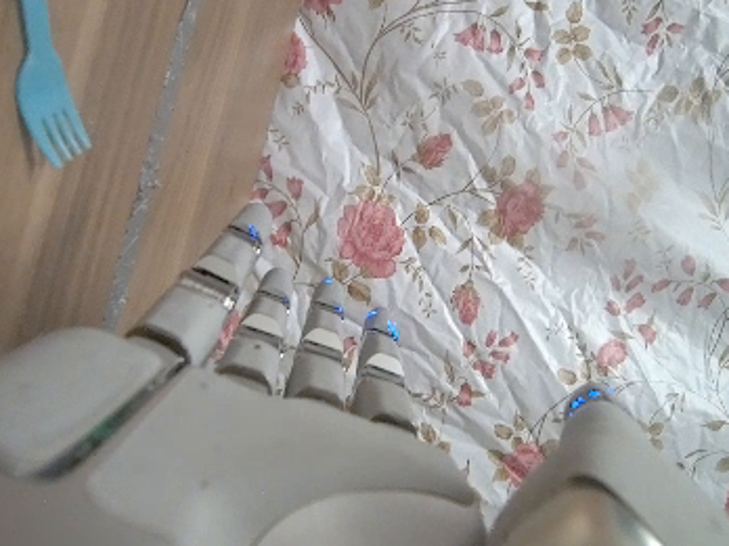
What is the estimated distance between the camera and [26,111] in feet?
0.52

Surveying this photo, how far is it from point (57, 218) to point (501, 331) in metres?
0.45

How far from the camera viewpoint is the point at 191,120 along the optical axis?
30.4cm

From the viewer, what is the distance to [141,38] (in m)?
0.22

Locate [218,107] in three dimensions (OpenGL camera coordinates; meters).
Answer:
(-0.105, 0.110, -0.347)

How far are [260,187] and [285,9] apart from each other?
166 millimetres

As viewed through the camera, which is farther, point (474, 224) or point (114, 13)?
point (474, 224)

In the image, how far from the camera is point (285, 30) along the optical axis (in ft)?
1.63

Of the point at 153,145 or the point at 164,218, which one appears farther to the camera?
the point at 164,218

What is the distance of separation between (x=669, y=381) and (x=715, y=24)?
0.38 m

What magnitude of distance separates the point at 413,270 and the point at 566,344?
0.645ft

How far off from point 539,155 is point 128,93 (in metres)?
0.44

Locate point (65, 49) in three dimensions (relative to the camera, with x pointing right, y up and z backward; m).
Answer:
(-0.106, 0.074, -0.172)

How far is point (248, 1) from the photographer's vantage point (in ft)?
1.17

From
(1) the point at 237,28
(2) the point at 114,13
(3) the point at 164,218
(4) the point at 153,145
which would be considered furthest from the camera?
(1) the point at 237,28

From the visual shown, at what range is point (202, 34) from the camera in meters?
0.29

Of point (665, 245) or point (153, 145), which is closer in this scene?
point (153, 145)

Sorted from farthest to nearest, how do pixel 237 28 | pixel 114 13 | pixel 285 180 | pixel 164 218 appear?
pixel 285 180 → pixel 237 28 → pixel 164 218 → pixel 114 13

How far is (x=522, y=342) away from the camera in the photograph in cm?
53.4

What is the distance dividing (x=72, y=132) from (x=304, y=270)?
1.161ft

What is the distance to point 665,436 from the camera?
54.0 cm

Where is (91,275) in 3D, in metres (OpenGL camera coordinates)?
(-0.128, -0.001, -0.224)

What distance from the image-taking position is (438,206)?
54.5cm
